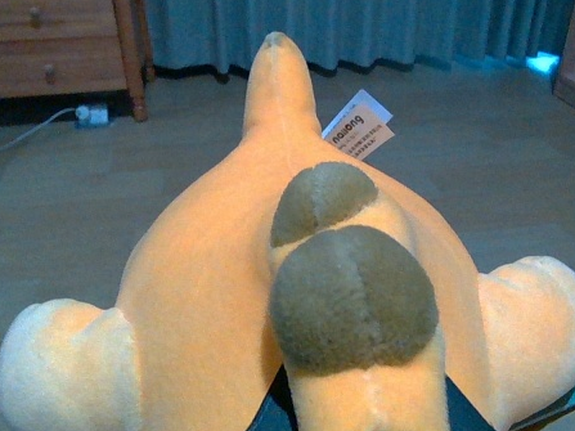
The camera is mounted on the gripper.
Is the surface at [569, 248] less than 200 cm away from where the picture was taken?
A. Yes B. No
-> A. Yes
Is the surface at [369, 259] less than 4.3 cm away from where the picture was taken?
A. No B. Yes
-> A. No
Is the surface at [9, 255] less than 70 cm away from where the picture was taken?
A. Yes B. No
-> B. No
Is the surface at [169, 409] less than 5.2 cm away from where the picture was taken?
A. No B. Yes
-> A. No
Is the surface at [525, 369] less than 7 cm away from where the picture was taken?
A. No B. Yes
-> A. No
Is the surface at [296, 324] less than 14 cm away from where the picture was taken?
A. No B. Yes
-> B. Yes
